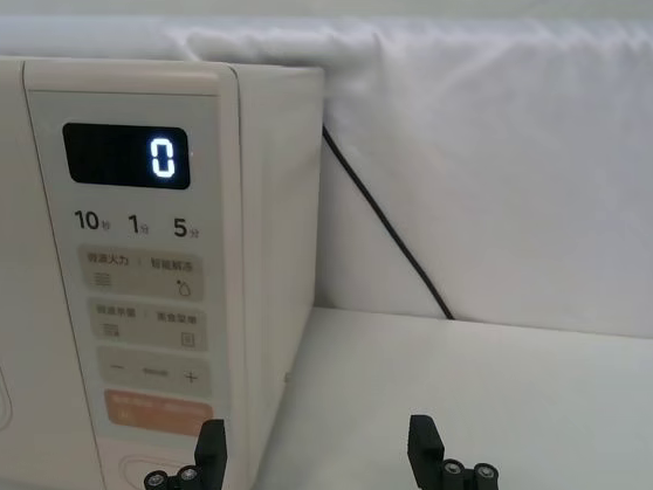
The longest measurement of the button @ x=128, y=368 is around 5.5 cm.
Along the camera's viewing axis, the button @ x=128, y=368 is 21.8 cm out.
